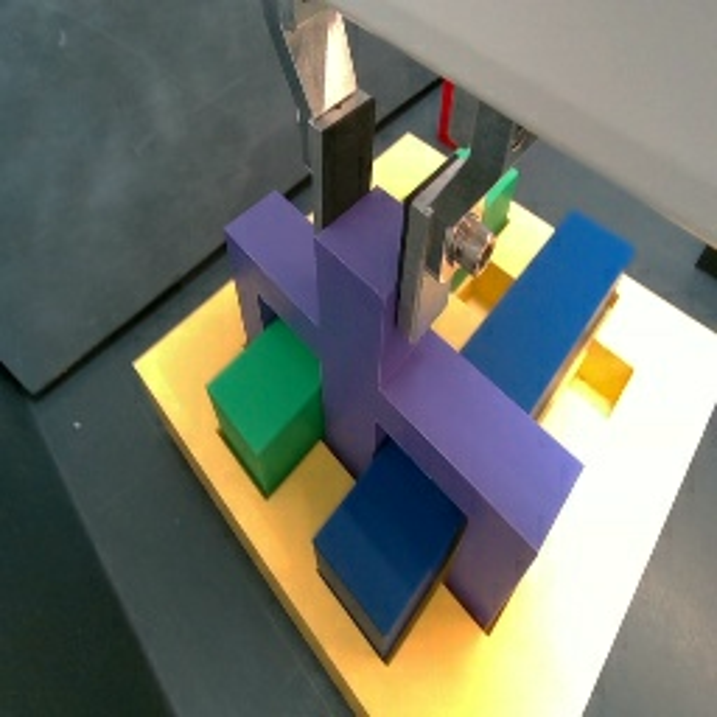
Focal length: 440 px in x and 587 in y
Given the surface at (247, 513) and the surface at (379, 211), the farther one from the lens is the surface at (247, 513).
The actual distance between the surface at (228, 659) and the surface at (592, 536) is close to 6.9 inches.
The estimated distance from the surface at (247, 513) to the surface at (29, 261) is 8.2 inches.
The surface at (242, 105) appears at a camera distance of 13.8 inches.
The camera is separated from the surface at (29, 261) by 11.0 inches.
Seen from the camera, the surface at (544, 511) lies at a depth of 5.2 inches.
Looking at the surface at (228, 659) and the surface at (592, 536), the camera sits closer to the surface at (592, 536).
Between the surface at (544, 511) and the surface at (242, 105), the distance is 12.7 inches.
